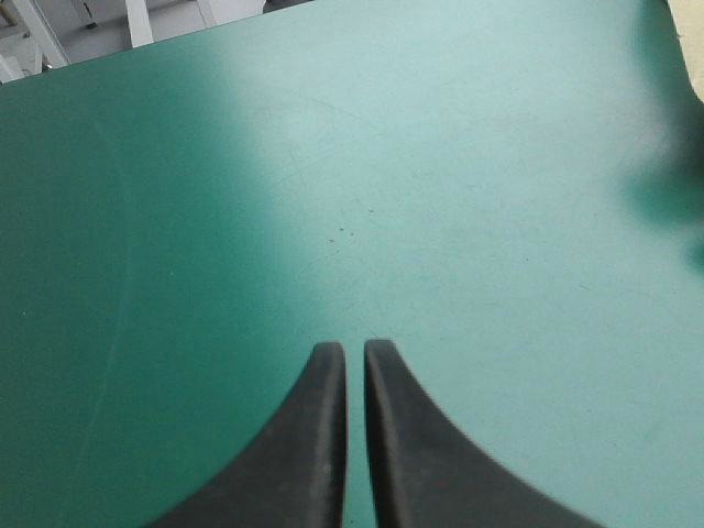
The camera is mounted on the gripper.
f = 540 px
Between the spot at pixel (x=619, y=319) and the spot at pixel (x=650, y=175), which is at greater depth?
spot at pixel (x=650, y=175)

Which one is closer to the lens, the spot at pixel (x=642, y=422) or the spot at pixel (x=29, y=158), in this image?
spot at pixel (x=642, y=422)

Does the spot at pixel (x=531, y=165) appear closer to the camera than the spot at pixel (x=348, y=102) in this picture?
yes

Estimate the distance from the camera to the spot at pixel (x=149, y=166). Report lengths in inches. Roughly is fine. Digits only.
21

From the spot at pixel (x=650, y=175), how far is the spot at pixel (x=348, y=102), in inches? Roughly is fine. Digits only.
11

